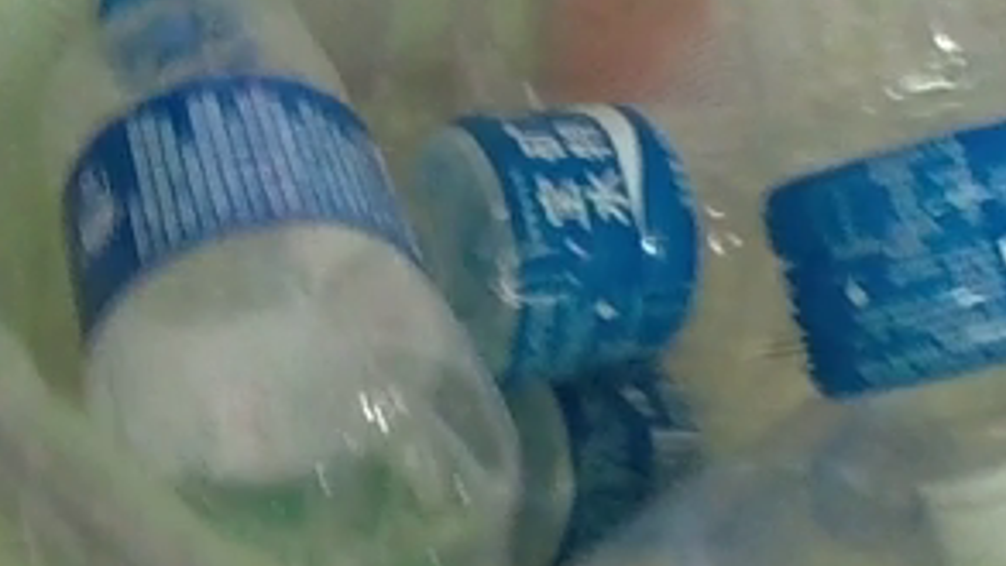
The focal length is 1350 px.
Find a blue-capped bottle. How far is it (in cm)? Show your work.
Location: (279, 355)
Edges: (87, 386), (407, 228)
Apparent size = √((407 - 87)² + (386 - 228)²) = 357 px
Actual size ≈ 5.3 cm
Depth = focal length × actual size / apparent size = 1350 × 5.3 / 357 = 20.0 cm
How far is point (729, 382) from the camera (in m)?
0.362
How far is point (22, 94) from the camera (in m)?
0.234
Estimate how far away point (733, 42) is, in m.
0.367
